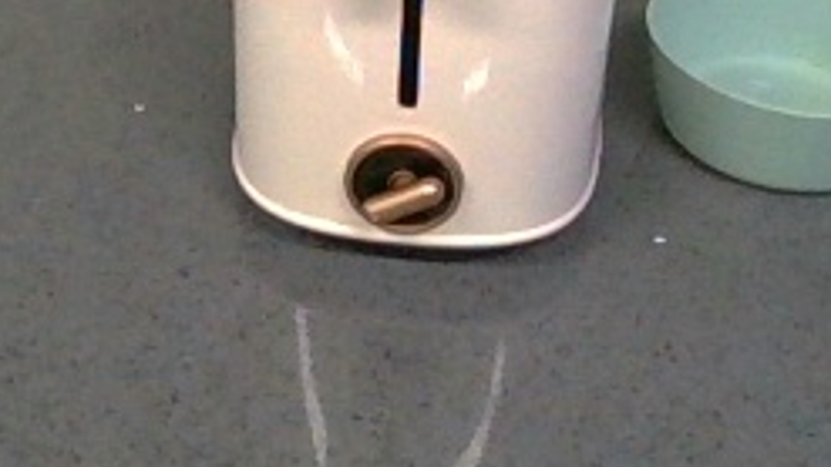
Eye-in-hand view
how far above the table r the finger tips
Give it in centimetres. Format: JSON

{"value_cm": 23.5}

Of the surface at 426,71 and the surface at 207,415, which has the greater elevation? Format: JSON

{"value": "surface at 426,71"}

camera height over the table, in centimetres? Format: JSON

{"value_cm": 30.6}

